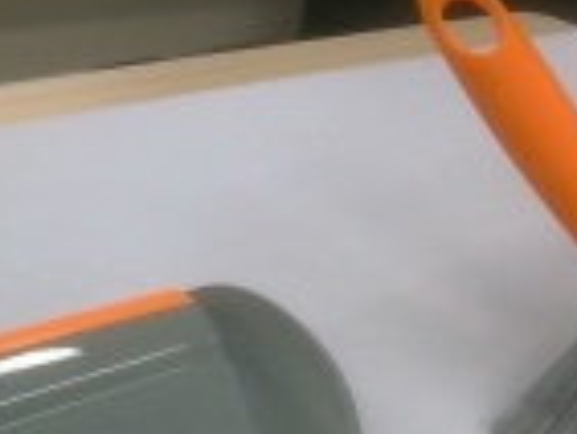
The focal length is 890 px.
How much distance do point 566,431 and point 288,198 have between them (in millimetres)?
164

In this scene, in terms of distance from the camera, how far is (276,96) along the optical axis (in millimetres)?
479

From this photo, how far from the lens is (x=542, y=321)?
0.313 m

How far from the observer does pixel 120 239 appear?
33.3cm

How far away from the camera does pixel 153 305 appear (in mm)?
291

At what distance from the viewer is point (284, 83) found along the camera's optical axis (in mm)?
496

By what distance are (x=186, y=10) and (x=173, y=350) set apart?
4.877ft

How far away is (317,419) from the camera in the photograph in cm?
25.0

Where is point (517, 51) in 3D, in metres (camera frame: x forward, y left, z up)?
(0.256, -0.065, 0.046)

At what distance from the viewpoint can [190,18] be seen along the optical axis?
1.705m

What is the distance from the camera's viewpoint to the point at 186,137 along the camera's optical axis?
16.60 inches

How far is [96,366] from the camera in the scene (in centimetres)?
26.0

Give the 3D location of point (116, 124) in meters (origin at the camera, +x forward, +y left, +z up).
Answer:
(0.427, 0.081, 0.042)

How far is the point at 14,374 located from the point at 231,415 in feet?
0.208

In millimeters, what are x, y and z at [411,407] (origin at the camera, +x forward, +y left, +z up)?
(263, -37, -58)

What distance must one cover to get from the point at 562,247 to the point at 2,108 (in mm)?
295

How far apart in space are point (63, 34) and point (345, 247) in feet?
4.407
